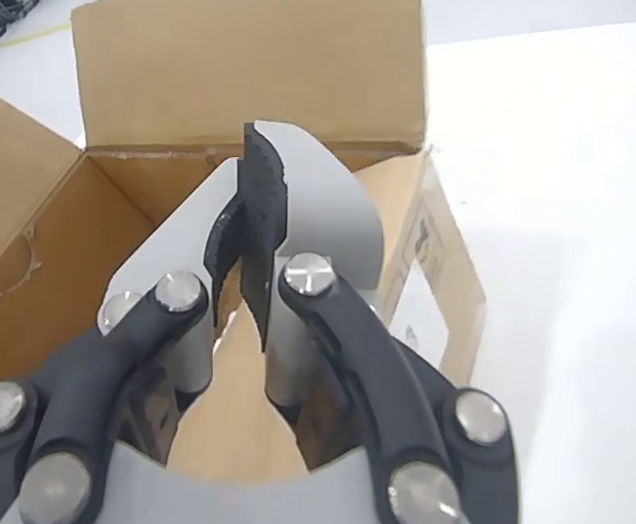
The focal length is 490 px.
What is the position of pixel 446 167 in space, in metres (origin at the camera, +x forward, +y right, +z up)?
(0.427, 0.109, 0.080)

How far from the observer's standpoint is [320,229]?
3.87 inches

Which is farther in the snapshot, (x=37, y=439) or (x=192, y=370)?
(x=192, y=370)

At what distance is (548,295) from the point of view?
0.341m

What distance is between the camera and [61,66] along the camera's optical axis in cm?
303.3

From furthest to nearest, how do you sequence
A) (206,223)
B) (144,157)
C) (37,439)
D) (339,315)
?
(144,157)
(206,223)
(339,315)
(37,439)

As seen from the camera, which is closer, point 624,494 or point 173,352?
point 173,352

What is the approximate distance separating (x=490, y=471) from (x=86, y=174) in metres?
0.393

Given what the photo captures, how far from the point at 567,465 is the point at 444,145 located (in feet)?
0.848

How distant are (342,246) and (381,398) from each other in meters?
0.034

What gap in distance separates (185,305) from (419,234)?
0.557 ft

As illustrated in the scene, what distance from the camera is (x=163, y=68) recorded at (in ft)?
0.999

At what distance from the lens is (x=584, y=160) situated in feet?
1.244

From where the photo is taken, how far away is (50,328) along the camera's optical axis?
1.292 ft

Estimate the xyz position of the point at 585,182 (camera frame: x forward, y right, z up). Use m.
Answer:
(0.370, 0.194, 0.057)

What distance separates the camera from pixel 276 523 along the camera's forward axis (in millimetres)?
62

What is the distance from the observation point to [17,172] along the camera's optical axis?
14.10 inches

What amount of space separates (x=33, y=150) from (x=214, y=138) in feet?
0.587

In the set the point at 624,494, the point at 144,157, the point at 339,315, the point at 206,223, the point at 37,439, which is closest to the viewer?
the point at 37,439

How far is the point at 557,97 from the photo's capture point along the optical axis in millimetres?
418

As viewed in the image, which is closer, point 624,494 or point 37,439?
point 37,439

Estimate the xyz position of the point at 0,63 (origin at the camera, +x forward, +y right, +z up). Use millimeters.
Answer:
(3768, -2847, 1720)

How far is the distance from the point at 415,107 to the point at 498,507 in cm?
19.1
